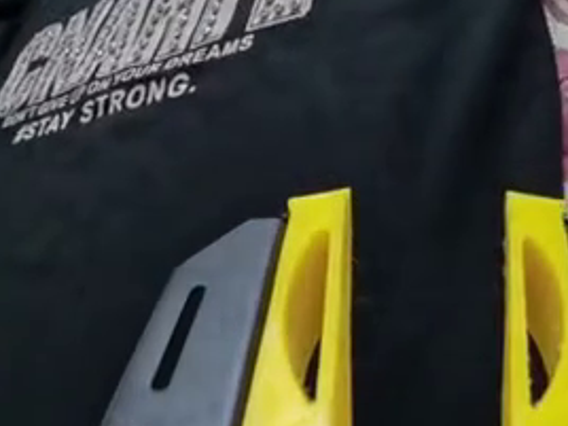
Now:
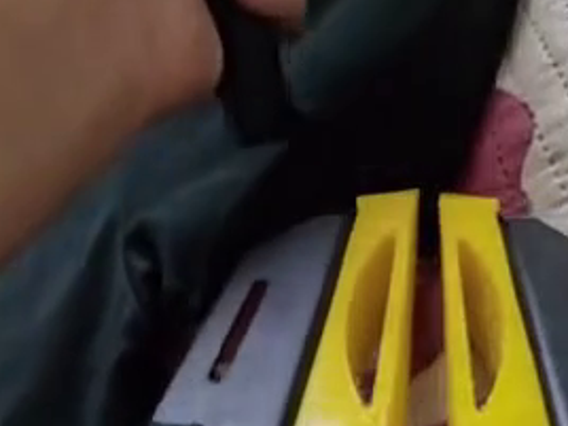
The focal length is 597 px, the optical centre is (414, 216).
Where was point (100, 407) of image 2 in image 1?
out of view
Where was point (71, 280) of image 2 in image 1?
out of view
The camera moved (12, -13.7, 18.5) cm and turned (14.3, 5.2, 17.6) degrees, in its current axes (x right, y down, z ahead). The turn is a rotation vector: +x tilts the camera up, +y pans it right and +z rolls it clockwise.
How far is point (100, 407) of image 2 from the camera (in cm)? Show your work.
Match in image 1: out of view, so can't triangulate
Estimated depth ~ 22.2 cm
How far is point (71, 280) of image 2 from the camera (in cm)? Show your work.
Match in image 1: out of view, so can't triangulate
Estimated depth ~ 27.7 cm
